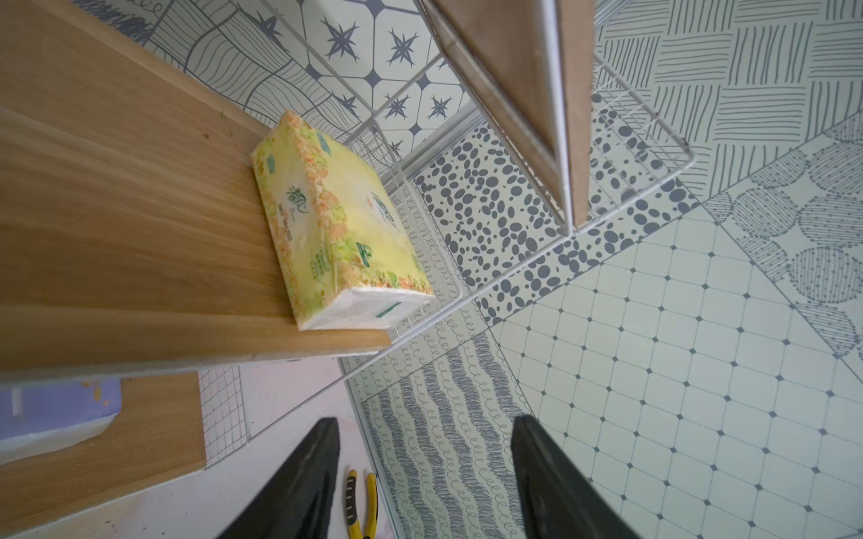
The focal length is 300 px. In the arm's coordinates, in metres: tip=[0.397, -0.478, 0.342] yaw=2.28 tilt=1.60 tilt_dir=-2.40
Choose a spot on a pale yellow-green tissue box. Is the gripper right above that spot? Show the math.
Pale yellow-green tissue box: at (336, 223)
Going straight down, the gripper lands at: (288, 516)
Offset right in the image ≈ -0.058 m, after correcting for the viewing angle (in raw pixels, the point is right of the landing spot)
Offset up in the image ≈ 0.088 m
Image right, in the arm's axes = (cos(yaw), sin(yaw)) = (cos(2.28), sin(2.28)) = (-0.651, 0.759)
Image up, in the arm's axes = (-sin(yaw), cos(yaw)) = (-0.759, -0.651)
Move = offset right × image right + offset up × image up = -0.058 × (-0.651, 0.759) + 0.088 × (-0.759, -0.651) = (-0.029, -0.101) m
New position = tip + move = (0.397, -0.478) + (-0.029, -0.101) = (0.368, -0.579) m
Distance to move = √((-0.029)² + (-0.101)²) = 0.105 m
Lined up (within 0.02 m)? 0.105 ≥ 0.02, so no
